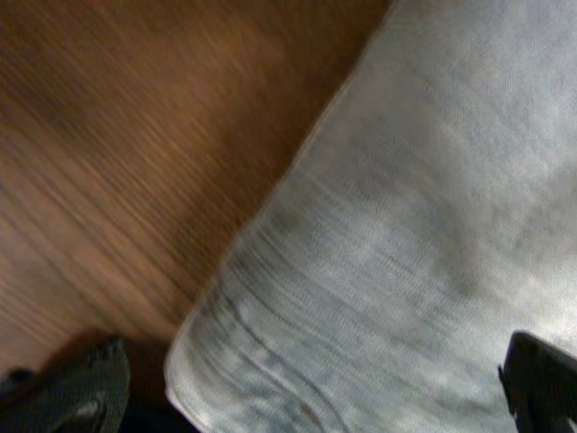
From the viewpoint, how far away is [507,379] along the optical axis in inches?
3.58

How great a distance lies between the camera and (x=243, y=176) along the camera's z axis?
0.145m

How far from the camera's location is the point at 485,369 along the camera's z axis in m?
0.108

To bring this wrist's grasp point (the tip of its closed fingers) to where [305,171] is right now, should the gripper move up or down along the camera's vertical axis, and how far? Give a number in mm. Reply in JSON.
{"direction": "up", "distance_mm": 46}

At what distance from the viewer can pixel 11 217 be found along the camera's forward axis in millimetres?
140

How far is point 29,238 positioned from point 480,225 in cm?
14.6

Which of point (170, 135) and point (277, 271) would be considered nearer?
point (277, 271)

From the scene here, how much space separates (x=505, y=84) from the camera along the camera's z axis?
0.095m

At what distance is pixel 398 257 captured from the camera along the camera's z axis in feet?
0.330

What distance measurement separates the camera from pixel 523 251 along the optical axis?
0.104 metres

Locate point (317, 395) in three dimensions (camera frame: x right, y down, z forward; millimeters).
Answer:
(8, 48, 105)

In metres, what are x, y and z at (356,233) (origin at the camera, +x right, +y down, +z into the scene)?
(0.018, 0.004, 0.100)

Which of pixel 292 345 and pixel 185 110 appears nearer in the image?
pixel 292 345

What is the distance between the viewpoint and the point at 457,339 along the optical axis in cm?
10.5

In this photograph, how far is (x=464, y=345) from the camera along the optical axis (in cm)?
10.6

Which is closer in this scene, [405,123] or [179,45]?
[405,123]

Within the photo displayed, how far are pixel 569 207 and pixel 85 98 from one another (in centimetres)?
15.6

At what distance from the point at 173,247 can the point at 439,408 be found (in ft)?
0.337

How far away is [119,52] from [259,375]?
11.4cm

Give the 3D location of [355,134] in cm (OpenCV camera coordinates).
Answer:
(1.7, -2.1, 9.9)

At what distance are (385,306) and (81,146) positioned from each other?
0.113 m

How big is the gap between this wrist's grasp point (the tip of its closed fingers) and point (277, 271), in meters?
0.024

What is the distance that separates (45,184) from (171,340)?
70 millimetres

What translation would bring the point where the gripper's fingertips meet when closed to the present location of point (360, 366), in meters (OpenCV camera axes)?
(0.012, 0.006, 0.009)

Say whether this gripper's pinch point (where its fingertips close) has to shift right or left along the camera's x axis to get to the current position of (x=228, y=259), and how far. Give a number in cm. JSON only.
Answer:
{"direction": "left", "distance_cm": 2.4}
